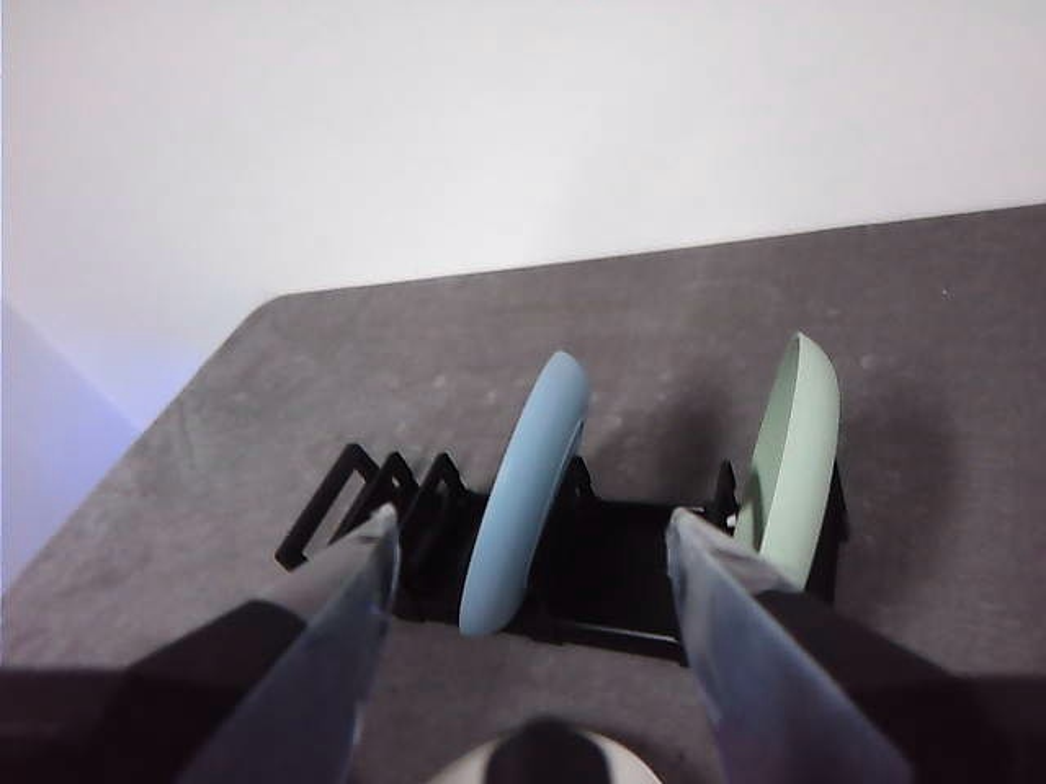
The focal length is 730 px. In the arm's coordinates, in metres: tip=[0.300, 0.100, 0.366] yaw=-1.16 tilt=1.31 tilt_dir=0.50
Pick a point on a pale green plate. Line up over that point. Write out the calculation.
Pale green plate: at (796, 449)
Spot straight below the gripper: below the image
Error right in the image ≈ 0.075 m
Error up in the image ≈ 0.158 m
Image right, in the arm's axes = (cos(yaw), sin(yaw)) = (cos(-1.16), sin(-1.16)) = (0.399, -0.917)
Image up, in the arm's axes = (-sin(yaw), cos(yaw)) = (0.917, 0.399)
Move = error right × image right + error up × image up = 0.075 × (0.399, -0.917) + 0.158 × (0.917, 0.399) = (0.175, -0.006) m
New position = tip + move = (0.300, 0.100) + (0.175, -0.006) = (0.475, 0.094) m
Length of the move = √(0.175² + (-0.006)²) = 0.175 m
Already lined up (within 0.02 m)? 0.175 ≥ 0.02, so no
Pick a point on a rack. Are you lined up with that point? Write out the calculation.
Rack: at (605, 572)
Spot straight below the gripper: below the image
Error right in the image ≈ -0.053 m
Error up in the image ≈ 0.260 m
Image right, in the arm's axes = (cos(yaw), sin(yaw)) = (cos(-1.16), sin(-1.16)) = (0.399, -0.917)
Image up, in the arm's axes = (-sin(yaw), cos(yaw)) = (0.917, 0.399)
Move = error right × image right + error up × image up = -0.053 × (0.399, -0.917) + 0.260 × (0.917, 0.399) = (0.217, 0.152) m
New position = tip + move = (0.300, 0.100) + (0.217, 0.152) = (0.517, 0.252) m
Length of the move = √(0.217² + 0.152²) = 0.265 m
Lined up (within 0.02 m)? 0.265 ≥ 0.02, so no
